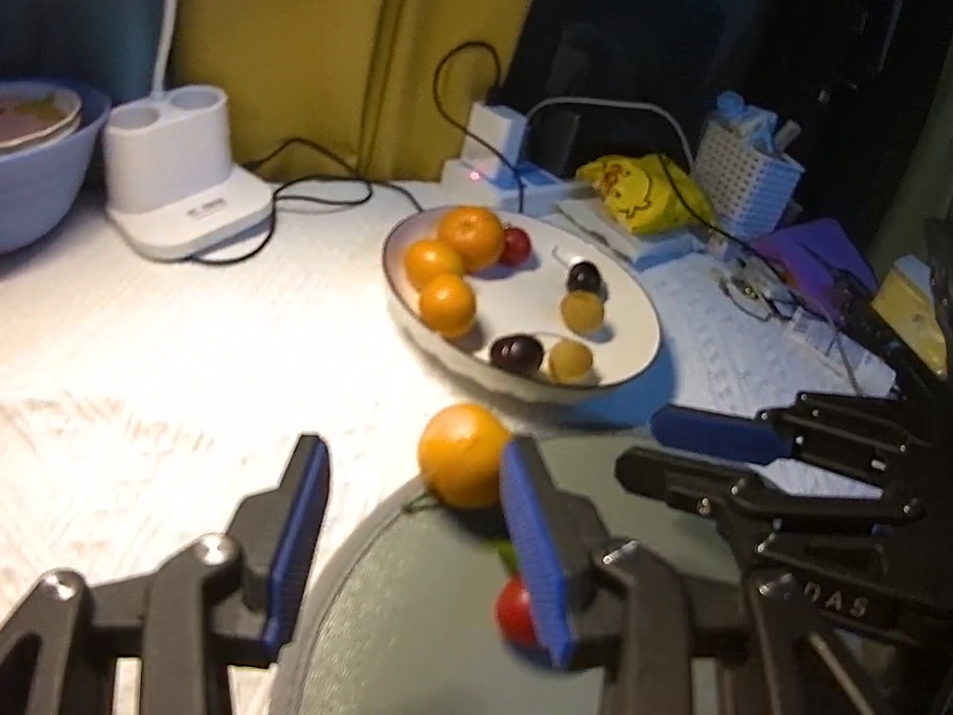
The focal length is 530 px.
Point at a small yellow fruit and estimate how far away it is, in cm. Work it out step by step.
Pixel: (461, 446)
Opposite edges: (451, 507), (471, 404)
Size in pixels = sqrt((471 - 451)^2 + (507 - 404)^2) = 105 px
Physical size: about 4.1 cm
Distance from the camera = focal length * physical size / size in pixels = 530 * 4.1 / 105 = 20.7 cm
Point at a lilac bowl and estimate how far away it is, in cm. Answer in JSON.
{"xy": [3, 203], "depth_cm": 22.4}
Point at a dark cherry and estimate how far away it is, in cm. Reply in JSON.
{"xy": [519, 351], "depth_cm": 26.4}
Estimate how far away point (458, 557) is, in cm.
19.6
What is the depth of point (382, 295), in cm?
32.5
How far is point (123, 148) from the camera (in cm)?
28.3
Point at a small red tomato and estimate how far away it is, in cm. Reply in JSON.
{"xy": [514, 603], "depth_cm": 16.3}
